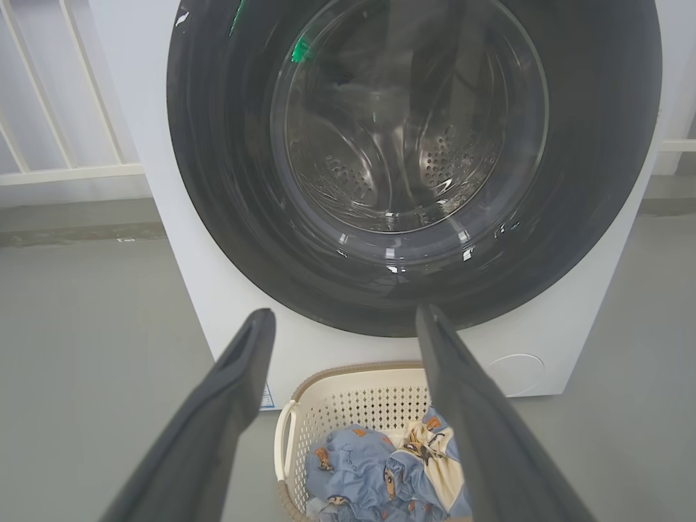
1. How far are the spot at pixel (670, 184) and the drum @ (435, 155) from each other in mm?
1373
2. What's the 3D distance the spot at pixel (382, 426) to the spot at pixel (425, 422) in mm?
90
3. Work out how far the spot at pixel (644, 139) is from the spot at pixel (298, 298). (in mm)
410
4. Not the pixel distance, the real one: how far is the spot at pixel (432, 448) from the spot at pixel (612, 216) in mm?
363
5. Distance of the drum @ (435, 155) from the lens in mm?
450
